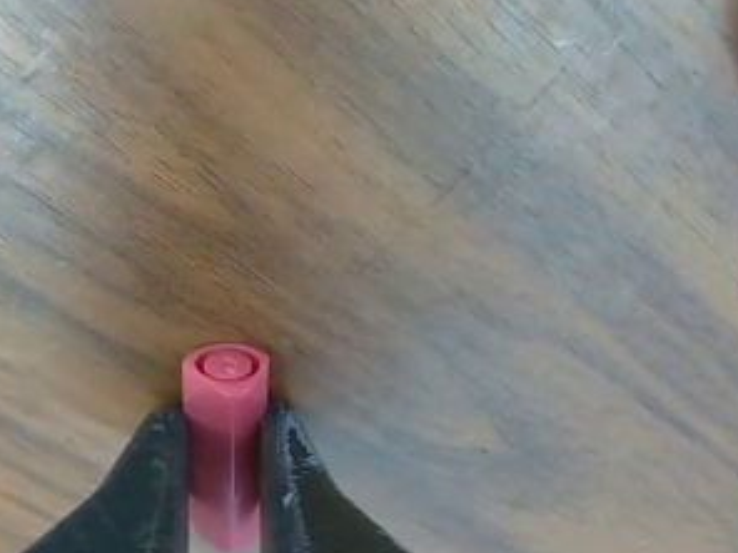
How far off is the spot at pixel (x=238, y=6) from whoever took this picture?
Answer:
4.7 in.
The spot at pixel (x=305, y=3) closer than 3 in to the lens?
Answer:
No.
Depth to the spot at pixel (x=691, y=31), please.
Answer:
5.0 in.
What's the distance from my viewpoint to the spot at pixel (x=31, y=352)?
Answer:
5.4 in.
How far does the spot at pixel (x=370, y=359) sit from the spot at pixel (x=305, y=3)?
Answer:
2.1 in.
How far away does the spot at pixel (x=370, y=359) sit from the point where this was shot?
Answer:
5.8 in.
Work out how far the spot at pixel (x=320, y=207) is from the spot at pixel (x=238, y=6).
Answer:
1.1 in.
